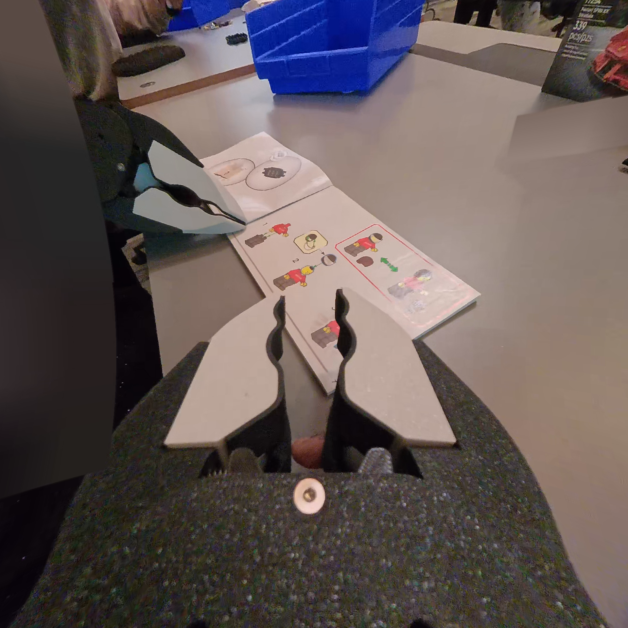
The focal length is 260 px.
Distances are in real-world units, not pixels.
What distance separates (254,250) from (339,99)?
0.364 metres

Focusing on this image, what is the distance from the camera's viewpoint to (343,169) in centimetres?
30.9

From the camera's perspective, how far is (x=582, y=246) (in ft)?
0.666

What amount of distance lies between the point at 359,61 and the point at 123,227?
0.398 metres

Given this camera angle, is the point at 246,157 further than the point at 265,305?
Yes

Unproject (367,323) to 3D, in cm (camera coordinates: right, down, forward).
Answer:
(2.1, 0.4, 10.2)

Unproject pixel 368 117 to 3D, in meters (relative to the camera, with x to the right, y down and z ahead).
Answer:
(0.079, -0.283, 0.380)

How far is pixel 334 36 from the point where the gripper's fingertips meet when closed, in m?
0.741

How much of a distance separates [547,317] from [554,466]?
3.64 inches

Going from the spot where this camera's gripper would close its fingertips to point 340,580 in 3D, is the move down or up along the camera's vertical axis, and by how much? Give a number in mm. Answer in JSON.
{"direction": "down", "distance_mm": 50}

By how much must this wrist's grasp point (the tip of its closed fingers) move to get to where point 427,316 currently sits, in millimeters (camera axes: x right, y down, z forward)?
(80, 11, 39)

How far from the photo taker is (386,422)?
0.067m

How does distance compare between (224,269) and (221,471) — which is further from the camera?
(224,269)

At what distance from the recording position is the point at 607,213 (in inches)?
8.64

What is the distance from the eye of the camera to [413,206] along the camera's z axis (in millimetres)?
255

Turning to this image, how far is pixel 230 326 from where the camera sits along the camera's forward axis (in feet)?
0.330

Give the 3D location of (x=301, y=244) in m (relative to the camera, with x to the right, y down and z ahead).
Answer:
(-0.011, -0.063, 0.240)

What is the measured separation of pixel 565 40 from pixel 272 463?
55.2cm

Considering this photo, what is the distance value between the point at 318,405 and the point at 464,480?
11.1 centimetres

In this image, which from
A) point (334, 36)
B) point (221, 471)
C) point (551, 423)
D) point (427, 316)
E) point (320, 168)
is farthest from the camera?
point (334, 36)

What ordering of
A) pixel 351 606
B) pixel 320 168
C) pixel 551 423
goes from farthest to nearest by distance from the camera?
pixel 320 168 > pixel 551 423 > pixel 351 606

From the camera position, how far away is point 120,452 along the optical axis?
61mm

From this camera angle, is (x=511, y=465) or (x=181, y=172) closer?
(x=511, y=465)

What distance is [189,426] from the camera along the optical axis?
0.217 ft

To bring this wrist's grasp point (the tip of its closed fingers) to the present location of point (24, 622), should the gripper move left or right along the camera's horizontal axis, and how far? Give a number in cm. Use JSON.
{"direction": "left", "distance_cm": 4.2}

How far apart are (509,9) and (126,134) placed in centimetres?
293.4

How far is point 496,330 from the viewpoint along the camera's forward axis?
0.567 feet
